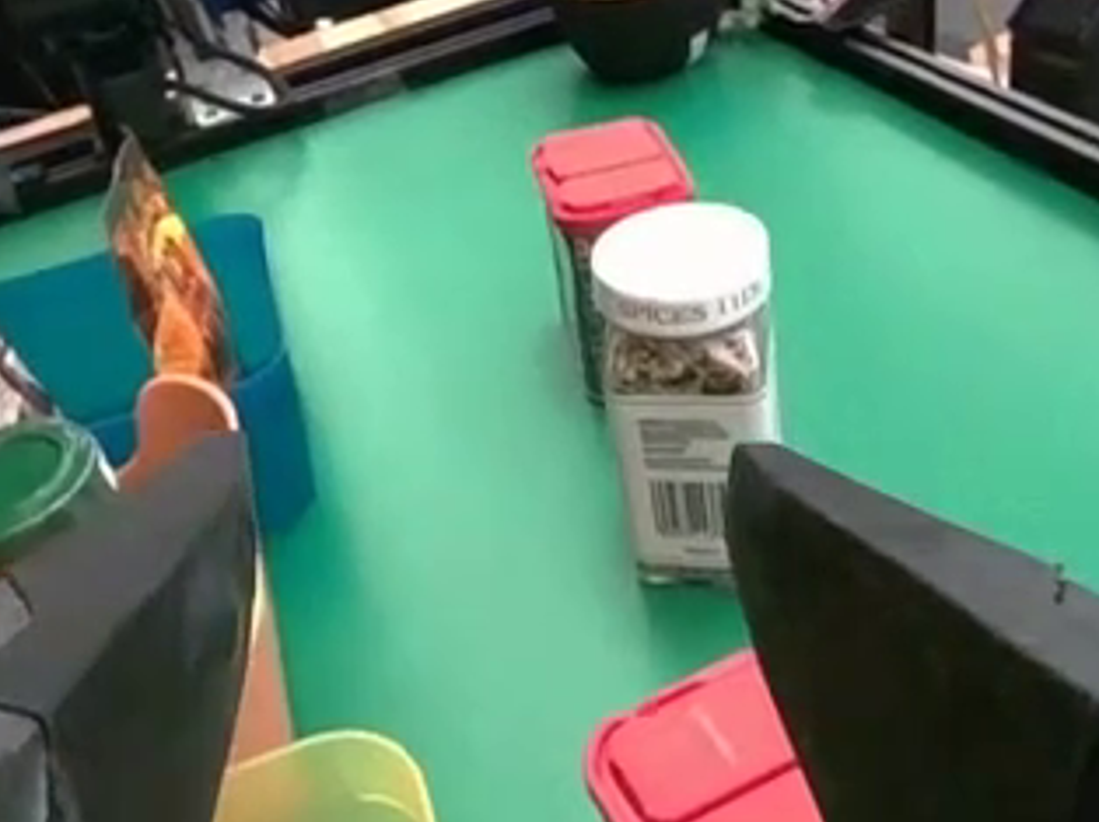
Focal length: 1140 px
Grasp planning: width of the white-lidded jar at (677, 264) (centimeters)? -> 4.4 cm.
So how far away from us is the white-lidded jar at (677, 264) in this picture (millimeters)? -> 288 mm.
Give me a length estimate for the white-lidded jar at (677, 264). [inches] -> 4.3 in.
